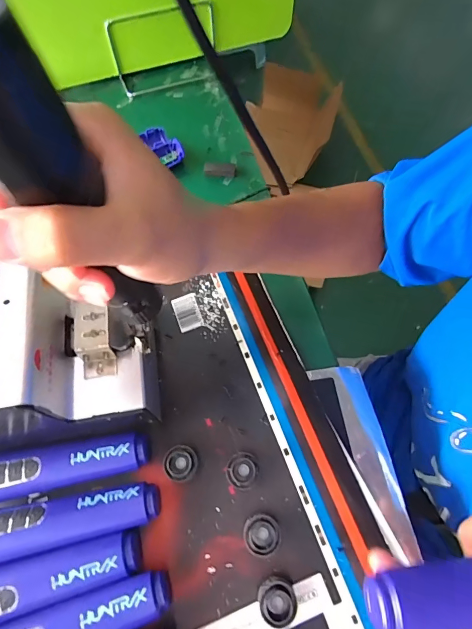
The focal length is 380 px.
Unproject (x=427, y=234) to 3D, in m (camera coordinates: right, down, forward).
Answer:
(0.155, -0.065, 0.303)

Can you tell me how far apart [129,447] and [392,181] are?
0.32m

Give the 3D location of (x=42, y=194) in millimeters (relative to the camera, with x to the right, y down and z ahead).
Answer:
(-69, -43, 135)

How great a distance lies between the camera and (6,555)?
0.29 meters

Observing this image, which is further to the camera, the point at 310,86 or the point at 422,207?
the point at 310,86

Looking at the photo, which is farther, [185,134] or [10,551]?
[185,134]

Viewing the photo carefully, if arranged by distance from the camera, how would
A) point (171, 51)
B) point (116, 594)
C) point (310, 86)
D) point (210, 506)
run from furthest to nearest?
point (310, 86) → point (171, 51) → point (210, 506) → point (116, 594)

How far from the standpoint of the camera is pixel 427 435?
404mm

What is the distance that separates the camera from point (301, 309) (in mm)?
402

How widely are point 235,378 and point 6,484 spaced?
0.21 metres

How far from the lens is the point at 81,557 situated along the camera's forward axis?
0.29 m

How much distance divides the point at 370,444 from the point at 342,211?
21.5cm

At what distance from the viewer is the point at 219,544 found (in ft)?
1.05

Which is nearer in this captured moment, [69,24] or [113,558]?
[113,558]

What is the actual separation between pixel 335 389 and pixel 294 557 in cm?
14.8

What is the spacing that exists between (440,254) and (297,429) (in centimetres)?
19.8

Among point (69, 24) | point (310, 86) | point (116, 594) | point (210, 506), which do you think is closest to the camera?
point (116, 594)

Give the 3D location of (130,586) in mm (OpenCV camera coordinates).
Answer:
(-79, 202, 284)

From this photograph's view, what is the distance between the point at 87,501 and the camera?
0.30 m

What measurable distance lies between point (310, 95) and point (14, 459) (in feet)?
5.03

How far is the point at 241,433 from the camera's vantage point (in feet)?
1.16

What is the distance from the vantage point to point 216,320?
39.9 centimetres

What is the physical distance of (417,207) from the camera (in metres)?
0.30
